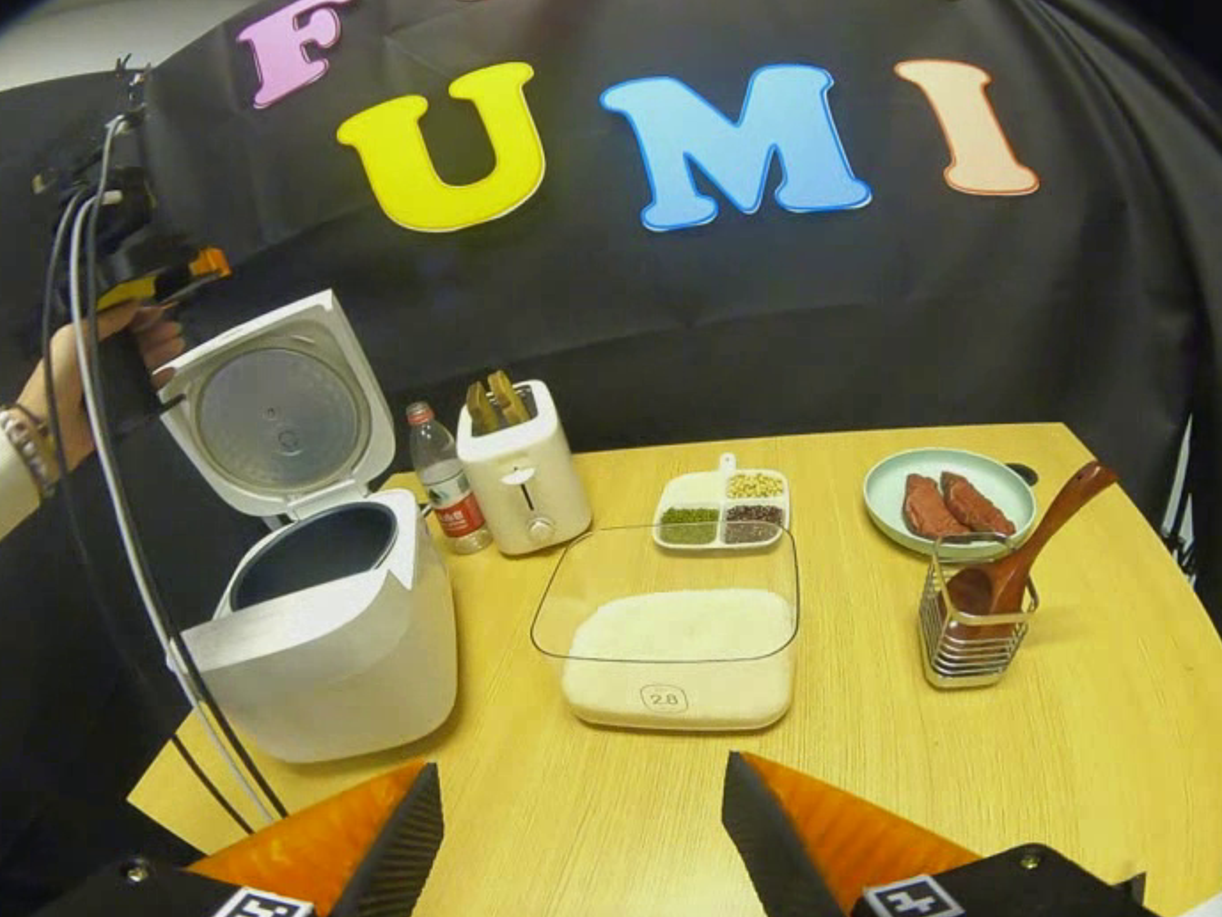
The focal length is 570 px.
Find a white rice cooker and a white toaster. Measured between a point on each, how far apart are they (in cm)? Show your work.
White rice cooker: at (321, 648), depth ≈ 36.5 cm
White toaster: at (525, 483), depth ≈ 60.6 cm
Difference in the image plane ≈ 19.6 cm
Depth difference = 60.6 - 36.5 = 24.1 cm
Distance = √(difference in the image plane² + depth difference²) = √(19.6² + 24.1²) = 31.1 cm
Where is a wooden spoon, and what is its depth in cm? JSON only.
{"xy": [990, 586], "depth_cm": 31.7}
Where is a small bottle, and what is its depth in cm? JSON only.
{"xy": [438, 465], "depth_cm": 63.1}
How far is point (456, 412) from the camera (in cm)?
91.4
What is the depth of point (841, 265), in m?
0.665
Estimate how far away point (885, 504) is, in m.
0.558
